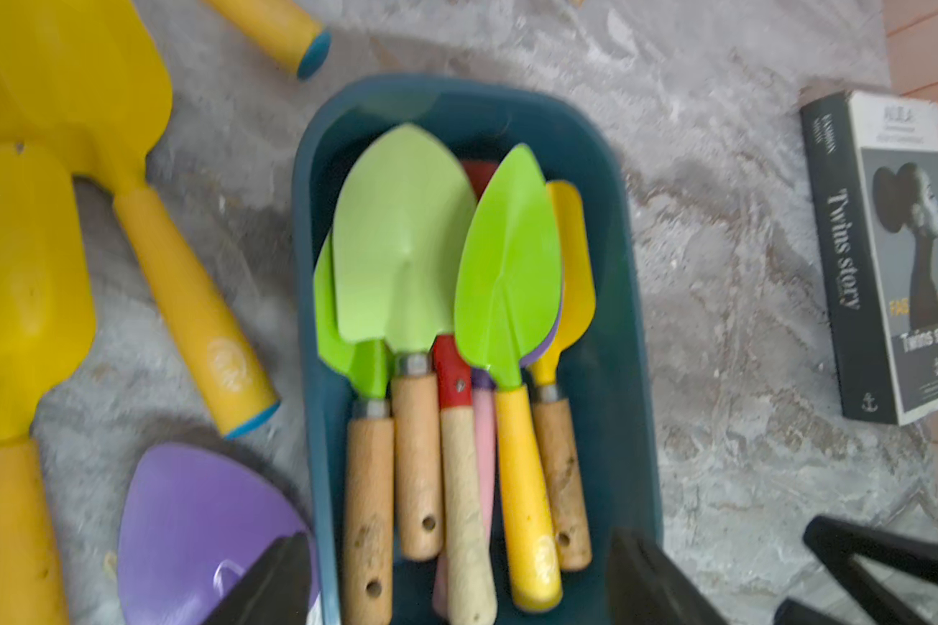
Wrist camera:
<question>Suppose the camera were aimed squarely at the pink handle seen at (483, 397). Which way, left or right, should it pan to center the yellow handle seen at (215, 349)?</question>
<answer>left</answer>
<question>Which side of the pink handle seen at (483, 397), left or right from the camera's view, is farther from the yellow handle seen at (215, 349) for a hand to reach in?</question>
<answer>right</answer>
